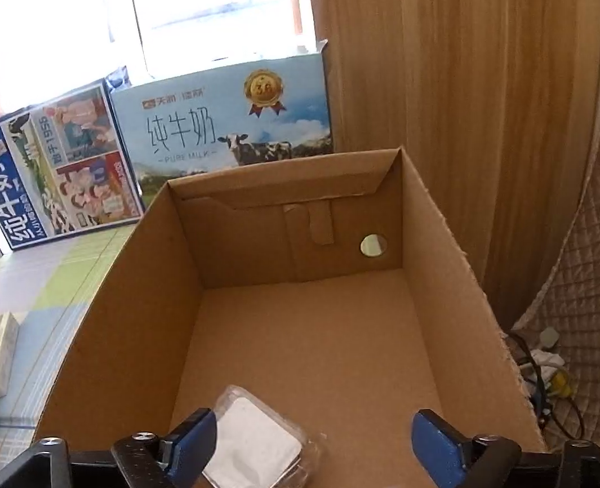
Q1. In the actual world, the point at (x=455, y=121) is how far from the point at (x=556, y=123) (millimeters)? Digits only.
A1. 199

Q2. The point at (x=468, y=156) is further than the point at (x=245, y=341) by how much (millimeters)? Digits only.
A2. 307

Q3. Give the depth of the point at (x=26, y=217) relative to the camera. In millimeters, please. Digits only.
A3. 574

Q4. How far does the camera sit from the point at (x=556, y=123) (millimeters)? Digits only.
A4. 629

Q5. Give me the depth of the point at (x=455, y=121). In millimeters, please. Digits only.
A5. 636

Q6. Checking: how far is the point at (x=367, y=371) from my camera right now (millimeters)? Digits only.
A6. 317

